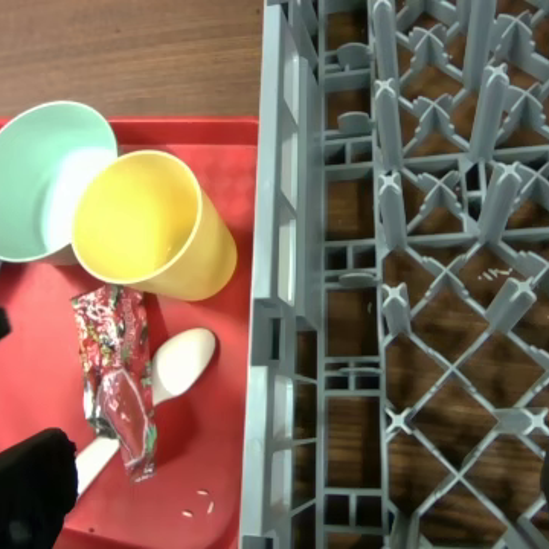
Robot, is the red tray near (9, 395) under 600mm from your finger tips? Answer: Yep.
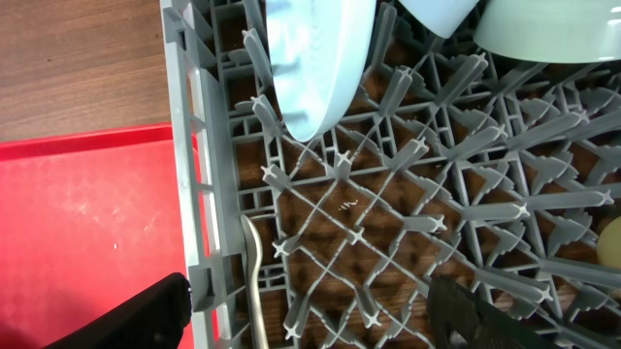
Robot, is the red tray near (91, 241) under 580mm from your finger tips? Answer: Yep.
